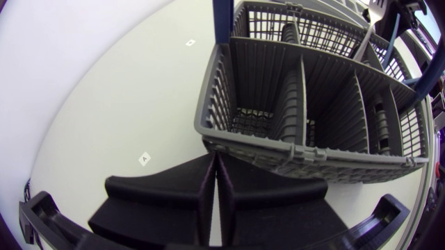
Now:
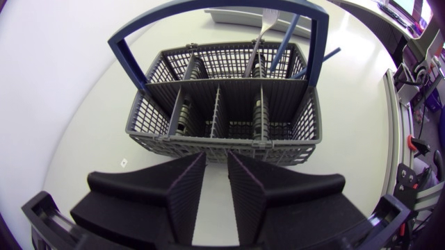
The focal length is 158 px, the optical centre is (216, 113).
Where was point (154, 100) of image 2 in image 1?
[234, 68]
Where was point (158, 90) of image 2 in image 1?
[252, 53]
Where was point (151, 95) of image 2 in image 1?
[234, 58]
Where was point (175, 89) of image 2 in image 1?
[287, 59]
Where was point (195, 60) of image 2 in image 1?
[295, 27]
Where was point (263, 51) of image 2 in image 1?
[368, 44]
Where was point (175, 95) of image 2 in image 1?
[281, 67]
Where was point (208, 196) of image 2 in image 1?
hidden
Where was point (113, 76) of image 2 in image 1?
[136, 39]
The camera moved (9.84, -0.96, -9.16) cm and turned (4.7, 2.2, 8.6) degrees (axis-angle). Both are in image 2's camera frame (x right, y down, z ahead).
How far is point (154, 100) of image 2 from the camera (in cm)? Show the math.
Match in image 1: (234, 68)
Lens distortion: small
Without the rotation = (234, 68) rotated by (-4.7, -2.2, -8.6) degrees = (222, 80)
Disparity in x = 222 - 154 = 68 px
Pixels from centre = 222 - 216 = 6 px
Depth = (focal length · move right - pixels from centre · move ahead) / disparity = (158 · 9.84 - 6 · (-9.16)) / 68 = (1554.72 - (-54.96)) / 68 = 1609.68 / 68 = 23.7 cm
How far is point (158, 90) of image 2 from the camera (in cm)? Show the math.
Match in image 1: (252, 53)
Lens distortion: too large to triangulate
Depth by eye ≈ 20.9 cm
